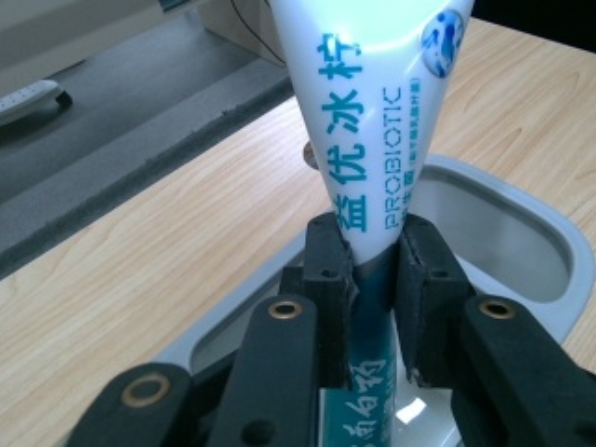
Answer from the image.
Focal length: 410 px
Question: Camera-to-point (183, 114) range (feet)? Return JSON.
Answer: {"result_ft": 4.8}

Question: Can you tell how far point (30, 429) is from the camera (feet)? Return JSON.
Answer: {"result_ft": 0.7}

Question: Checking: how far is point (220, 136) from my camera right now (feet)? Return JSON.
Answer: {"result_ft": 4.4}

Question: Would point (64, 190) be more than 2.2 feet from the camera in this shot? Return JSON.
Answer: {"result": true}

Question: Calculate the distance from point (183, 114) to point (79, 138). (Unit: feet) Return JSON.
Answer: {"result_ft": 1.2}

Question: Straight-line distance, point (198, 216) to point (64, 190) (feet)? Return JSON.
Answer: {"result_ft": 4.0}

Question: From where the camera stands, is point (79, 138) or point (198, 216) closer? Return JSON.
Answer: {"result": "point (198, 216)"}

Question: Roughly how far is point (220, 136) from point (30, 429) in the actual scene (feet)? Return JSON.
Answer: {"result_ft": 3.9}

